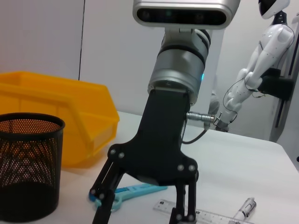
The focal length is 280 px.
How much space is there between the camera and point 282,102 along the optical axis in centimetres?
188.2

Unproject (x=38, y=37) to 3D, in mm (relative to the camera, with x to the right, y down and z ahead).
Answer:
(-245, -174, 655)

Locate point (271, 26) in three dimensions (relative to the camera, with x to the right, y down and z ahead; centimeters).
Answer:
(82.2, -56.8, 188.4)

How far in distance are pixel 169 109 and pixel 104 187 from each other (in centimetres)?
9.3

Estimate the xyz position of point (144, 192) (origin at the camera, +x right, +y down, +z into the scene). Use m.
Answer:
(-0.002, 0.114, 0.407)

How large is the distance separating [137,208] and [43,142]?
5.98 inches

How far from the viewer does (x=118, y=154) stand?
0.26 metres

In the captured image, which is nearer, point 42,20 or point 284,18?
point 42,20

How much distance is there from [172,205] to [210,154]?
0.795 ft

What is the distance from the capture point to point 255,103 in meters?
2.44

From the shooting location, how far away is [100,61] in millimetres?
847

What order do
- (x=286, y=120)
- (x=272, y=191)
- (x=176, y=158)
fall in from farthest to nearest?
1. (x=286, y=120)
2. (x=272, y=191)
3. (x=176, y=158)

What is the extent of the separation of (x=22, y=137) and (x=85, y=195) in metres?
0.14

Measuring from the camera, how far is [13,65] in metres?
0.59

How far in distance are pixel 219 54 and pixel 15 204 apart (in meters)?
0.64

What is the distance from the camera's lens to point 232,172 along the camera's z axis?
52.9 cm

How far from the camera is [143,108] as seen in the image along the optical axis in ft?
2.80

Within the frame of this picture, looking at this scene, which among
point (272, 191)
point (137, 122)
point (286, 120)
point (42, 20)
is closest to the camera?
point (272, 191)

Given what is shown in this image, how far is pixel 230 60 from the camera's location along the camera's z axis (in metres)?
2.42

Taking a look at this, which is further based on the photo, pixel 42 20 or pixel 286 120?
pixel 286 120

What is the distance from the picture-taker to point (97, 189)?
0.25 m

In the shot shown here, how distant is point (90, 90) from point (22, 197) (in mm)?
268

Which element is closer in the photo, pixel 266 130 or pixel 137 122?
pixel 137 122
